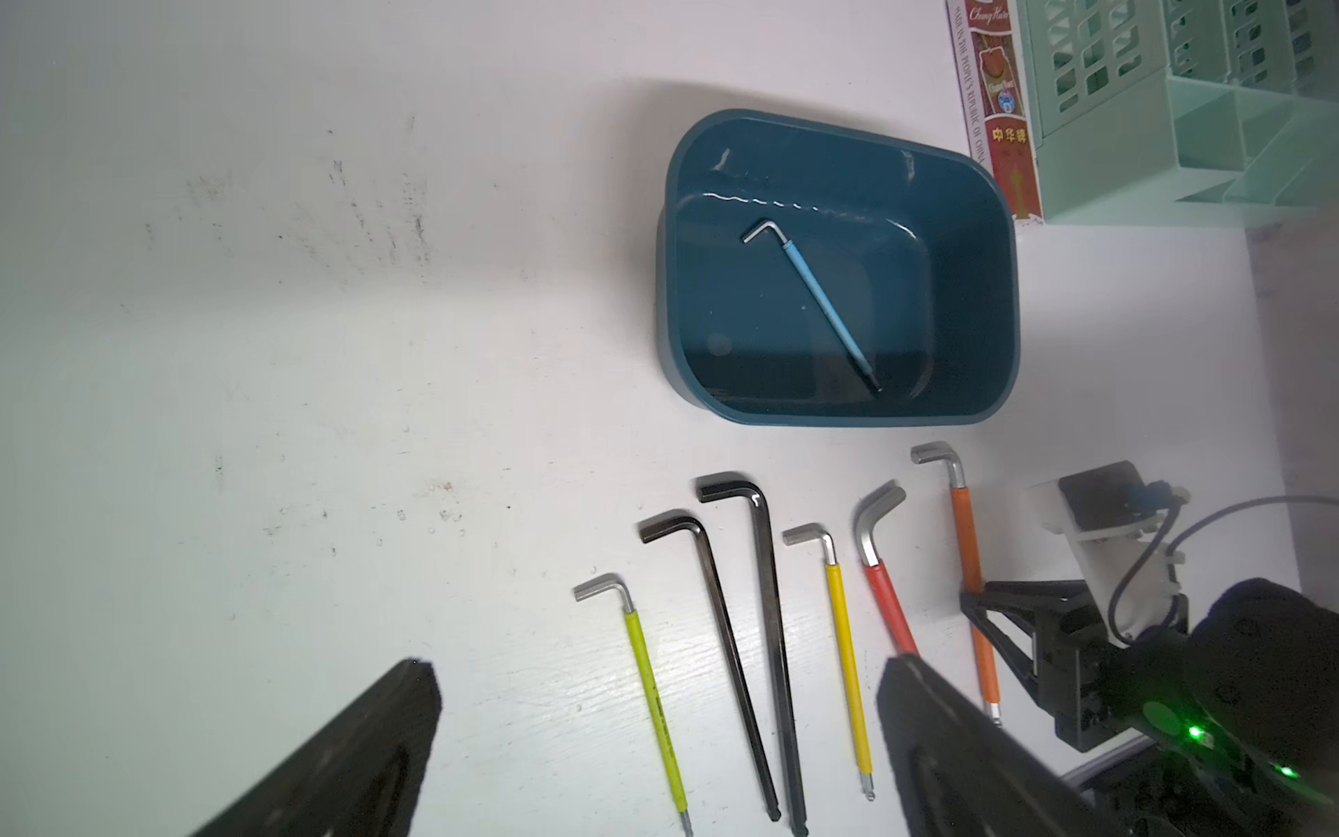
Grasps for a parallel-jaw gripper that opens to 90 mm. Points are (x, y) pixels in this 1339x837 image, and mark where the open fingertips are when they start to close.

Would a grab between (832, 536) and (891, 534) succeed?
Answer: Yes

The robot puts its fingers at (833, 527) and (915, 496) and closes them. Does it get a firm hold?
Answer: Yes

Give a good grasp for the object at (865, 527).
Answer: [[842, 557], [888, 549]]

